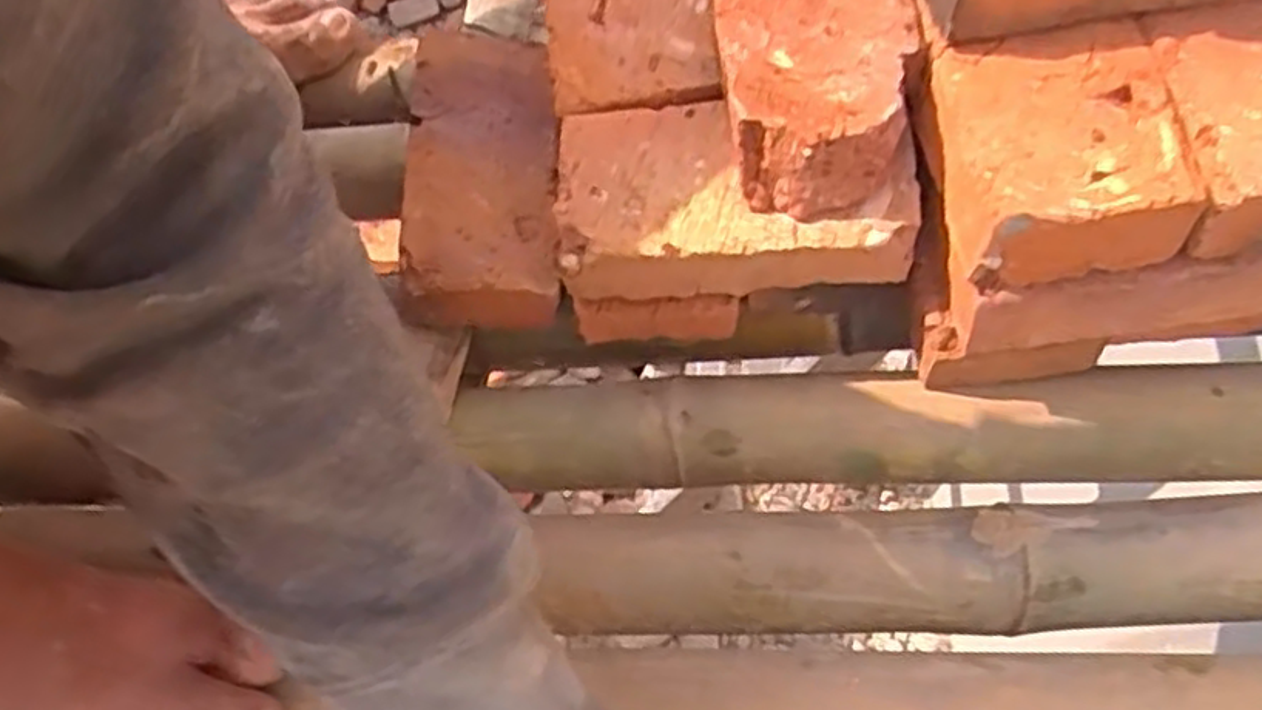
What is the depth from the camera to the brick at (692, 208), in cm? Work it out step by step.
Edges: (554, 206), (918, 198)
Actual span across the view ≈ 16.4 cm
Apparent span = √((918 − 554)² + (206 − 198)²) = 364 px
Focal length ≈ 990 px
Depth = focal length × actual span ÷ apparent span = 990 × 16.4 ÷ 364 = 44.6 cm
